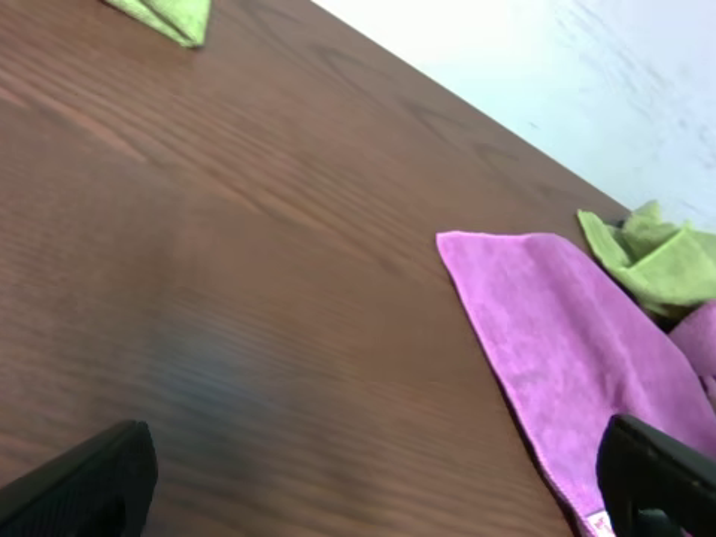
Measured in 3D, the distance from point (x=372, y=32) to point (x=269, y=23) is 16.8 centimeters.
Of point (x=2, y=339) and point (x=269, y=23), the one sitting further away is point (x=269, y=23).
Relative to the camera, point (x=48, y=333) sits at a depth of 20.3 centimeters.
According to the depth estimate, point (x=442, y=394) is 30.6 centimeters from the camera.
